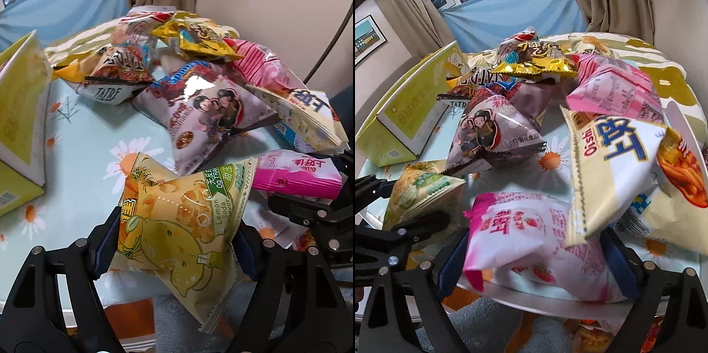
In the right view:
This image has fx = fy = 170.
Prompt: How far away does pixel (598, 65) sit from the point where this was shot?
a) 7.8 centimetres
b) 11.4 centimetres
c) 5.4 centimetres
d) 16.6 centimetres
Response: b

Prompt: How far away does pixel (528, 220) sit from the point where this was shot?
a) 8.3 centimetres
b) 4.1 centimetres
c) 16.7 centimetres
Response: a

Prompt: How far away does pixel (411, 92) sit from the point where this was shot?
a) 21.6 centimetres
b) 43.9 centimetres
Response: a

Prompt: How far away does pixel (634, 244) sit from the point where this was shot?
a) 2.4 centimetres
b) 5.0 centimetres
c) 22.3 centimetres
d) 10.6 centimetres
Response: d

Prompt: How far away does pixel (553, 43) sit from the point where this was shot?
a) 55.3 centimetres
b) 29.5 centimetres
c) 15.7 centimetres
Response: c

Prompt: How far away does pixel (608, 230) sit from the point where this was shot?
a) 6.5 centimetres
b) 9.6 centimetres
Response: b

